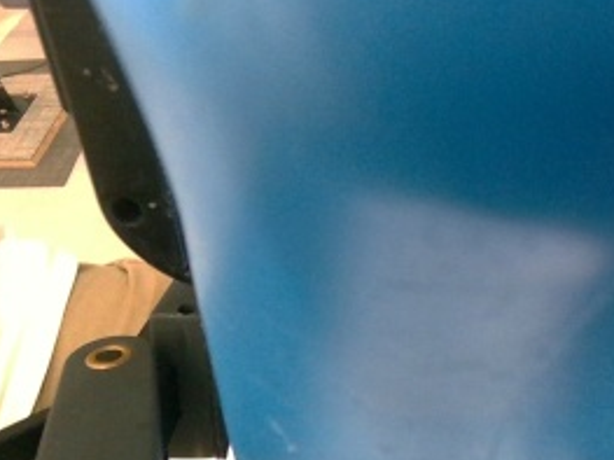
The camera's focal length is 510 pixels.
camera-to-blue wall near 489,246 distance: 41 mm
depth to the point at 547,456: 62 mm
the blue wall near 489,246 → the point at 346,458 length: 38 mm
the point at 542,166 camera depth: 37 mm
